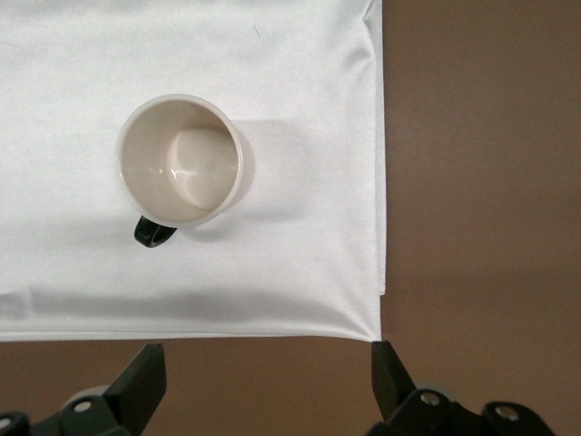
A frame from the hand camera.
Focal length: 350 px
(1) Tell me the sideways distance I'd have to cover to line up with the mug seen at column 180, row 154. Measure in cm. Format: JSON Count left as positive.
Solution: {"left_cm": 9.5}
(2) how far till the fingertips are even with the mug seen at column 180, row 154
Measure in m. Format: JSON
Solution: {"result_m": 0.185}
